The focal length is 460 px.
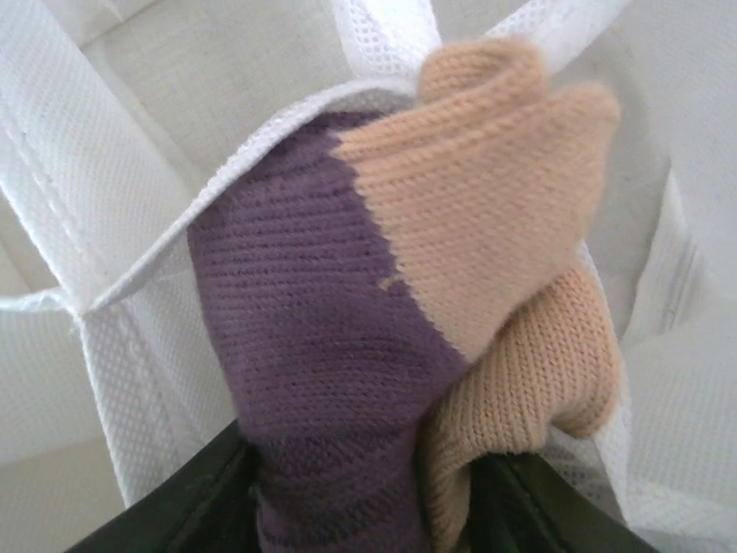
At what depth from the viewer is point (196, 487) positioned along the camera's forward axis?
0.200 ft

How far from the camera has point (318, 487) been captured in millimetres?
71

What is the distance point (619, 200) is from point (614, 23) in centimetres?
4.8

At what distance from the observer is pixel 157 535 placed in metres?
0.052

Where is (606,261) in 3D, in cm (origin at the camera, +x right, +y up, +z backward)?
(6.8, 0.4, -12.9)

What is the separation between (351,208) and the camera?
62 millimetres

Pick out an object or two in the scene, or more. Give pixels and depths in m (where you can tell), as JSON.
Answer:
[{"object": "socks", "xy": [381, 288], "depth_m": 0.064}, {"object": "white mesh organizer", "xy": [69, 172]}]

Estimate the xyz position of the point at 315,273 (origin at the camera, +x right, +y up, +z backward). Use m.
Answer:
(-0.007, 0.000, -0.063)

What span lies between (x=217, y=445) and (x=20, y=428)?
107 millimetres

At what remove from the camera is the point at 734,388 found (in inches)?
4.71

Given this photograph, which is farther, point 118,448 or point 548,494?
point 118,448

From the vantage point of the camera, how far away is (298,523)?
7.2cm

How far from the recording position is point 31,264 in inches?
5.22

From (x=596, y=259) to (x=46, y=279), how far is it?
16.1cm

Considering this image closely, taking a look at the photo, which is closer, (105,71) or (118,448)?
(118,448)

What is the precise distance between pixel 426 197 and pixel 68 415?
0.137m

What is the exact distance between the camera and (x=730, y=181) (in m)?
0.123

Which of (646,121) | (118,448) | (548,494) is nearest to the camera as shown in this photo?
(548,494)
